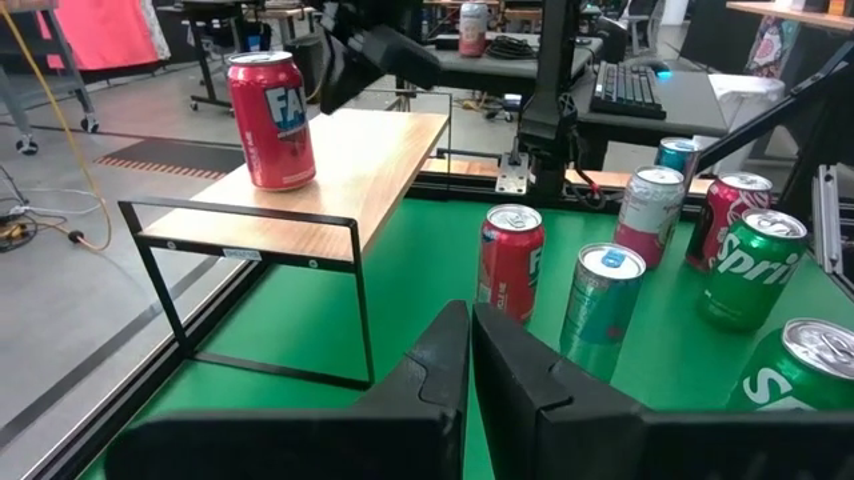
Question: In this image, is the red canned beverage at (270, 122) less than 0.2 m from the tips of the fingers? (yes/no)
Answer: No.

